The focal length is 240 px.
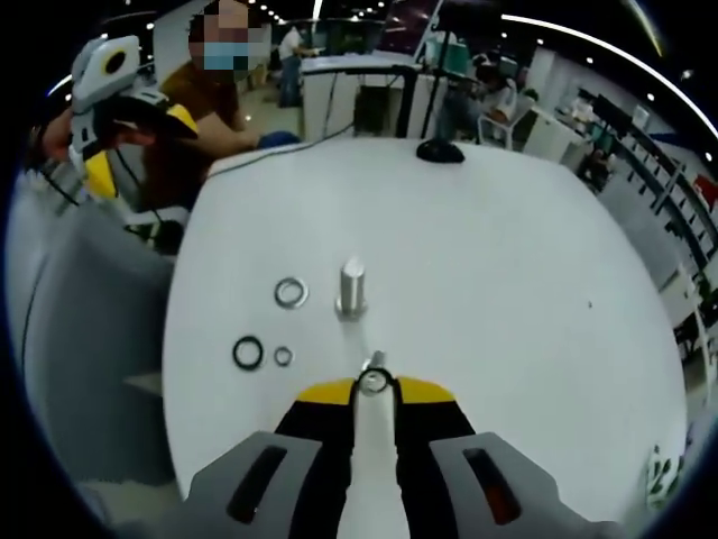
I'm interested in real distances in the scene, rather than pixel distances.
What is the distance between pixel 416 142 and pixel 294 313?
470 millimetres

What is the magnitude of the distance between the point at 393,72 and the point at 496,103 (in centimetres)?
162.6

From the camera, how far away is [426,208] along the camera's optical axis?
336 mm

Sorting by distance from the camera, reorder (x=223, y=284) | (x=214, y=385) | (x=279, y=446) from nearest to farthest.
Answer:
1. (x=279, y=446)
2. (x=214, y=385)
3. (x=223, y=284)

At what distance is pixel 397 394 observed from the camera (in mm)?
88

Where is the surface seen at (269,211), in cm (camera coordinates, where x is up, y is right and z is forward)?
(8.8, -13.7, 30.8)

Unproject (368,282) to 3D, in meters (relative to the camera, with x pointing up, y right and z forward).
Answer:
(-0.008, 0.001, 0.254)

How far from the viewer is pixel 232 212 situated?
30.3 centimetres

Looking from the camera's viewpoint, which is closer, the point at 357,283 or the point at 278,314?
the point at 357,283

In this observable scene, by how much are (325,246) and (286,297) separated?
0.257 ft

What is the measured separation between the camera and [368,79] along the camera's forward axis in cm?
148.2

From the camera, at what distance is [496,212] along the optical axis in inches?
13.92

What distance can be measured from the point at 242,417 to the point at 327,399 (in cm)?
14.5

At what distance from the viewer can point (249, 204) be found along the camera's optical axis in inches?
12.38

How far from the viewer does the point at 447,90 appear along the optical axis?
1497 mm

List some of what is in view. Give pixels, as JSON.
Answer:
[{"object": "small bolt", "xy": [375, 362]}]

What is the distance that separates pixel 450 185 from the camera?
383 millimetres

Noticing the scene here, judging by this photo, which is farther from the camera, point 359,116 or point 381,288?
point 359,116
